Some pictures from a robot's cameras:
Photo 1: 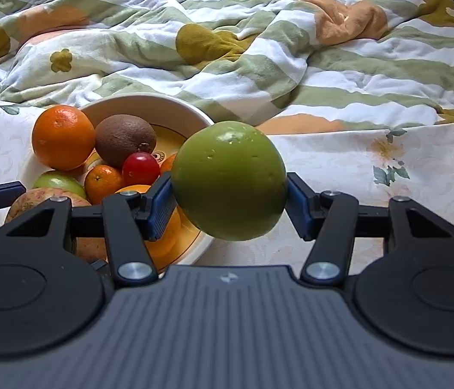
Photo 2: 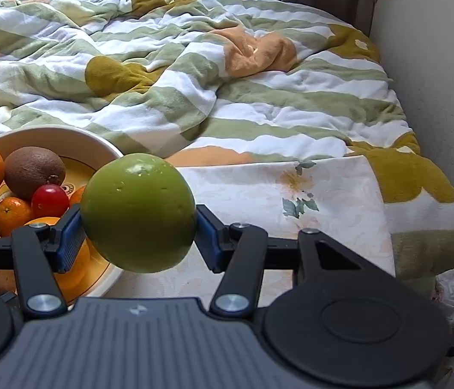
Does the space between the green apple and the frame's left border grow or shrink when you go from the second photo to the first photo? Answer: Grow.
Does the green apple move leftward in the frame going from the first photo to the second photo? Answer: Yes.
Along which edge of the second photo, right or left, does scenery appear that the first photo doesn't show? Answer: Right.
